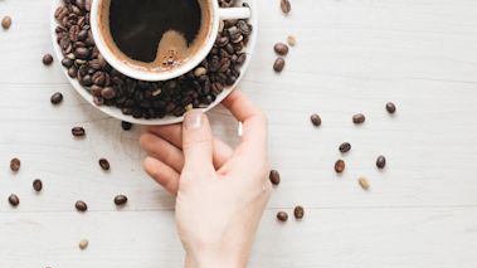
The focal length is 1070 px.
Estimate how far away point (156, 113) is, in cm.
79.1
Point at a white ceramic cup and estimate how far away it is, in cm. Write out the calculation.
Position in the image: (205, 40)
Opposite edges: (89, 19), (249, 13)
Size in the image = √((249 − 89)² + (19 − 13)²) = 160 px
Actual size ≈ 11.2 cm
Distance = focal length × actual size ÷ size in the image = 1070 × 11.2 ÷ 160 = 74.9 cm
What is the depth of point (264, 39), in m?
0.837
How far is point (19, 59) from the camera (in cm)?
83.2
